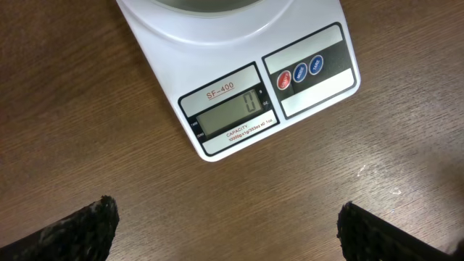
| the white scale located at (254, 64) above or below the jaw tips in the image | above |
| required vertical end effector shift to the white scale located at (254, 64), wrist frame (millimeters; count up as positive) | 39 |
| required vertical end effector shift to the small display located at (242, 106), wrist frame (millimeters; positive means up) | 6 |
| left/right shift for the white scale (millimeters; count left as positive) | -17 |
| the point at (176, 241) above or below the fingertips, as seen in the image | below |
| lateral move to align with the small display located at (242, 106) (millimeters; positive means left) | -9 |
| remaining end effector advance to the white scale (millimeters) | 116 |
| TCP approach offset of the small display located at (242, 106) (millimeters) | 109 |
